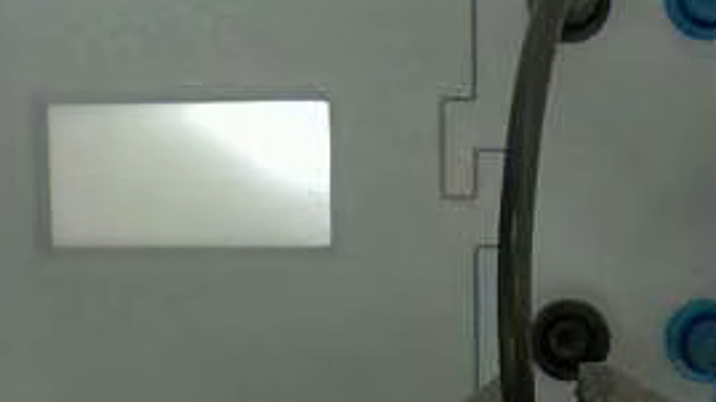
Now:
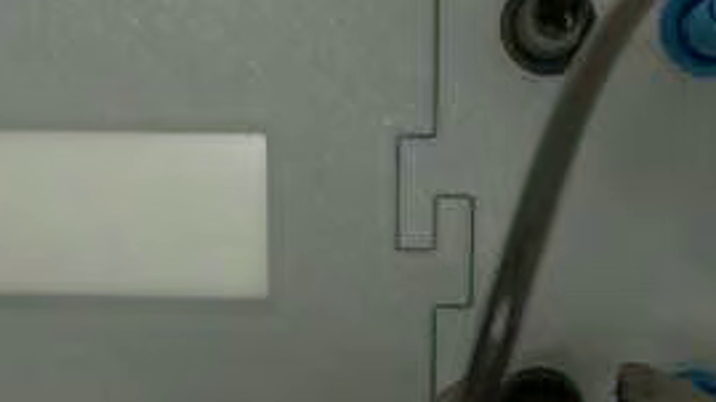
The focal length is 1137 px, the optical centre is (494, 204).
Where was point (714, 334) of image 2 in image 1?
out of view
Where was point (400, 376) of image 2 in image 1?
[447, 311]
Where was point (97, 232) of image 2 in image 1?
[183, 190]
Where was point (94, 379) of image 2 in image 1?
[179, 319]
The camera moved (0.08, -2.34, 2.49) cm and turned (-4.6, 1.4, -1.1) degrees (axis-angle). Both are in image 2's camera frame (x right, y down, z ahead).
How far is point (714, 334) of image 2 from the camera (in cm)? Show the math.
In image 1: out of view, so can't triangulate
Depth ≈ 16.8 cm
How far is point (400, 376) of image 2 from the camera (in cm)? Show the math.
In image 1: (447, 311)
Lens distortion: small
Without the rotation = (447, 311) rotated by (4.6, -1.4, 1.1) degrees = (418, 218)
Shift in y = 218 − 376 = -158 px
Pixels from centre = 218 − 204 = 14 px
Depth = (focal length × move down − pixels from centre × move ahead) ÷ shift = (1137 × (-2.34) − 14 × 2.49) ÷ (-158) = (-2660.58 − 34.86) ÷ (-158) = -2695.44 ÷ (-158) = 17.1 cm
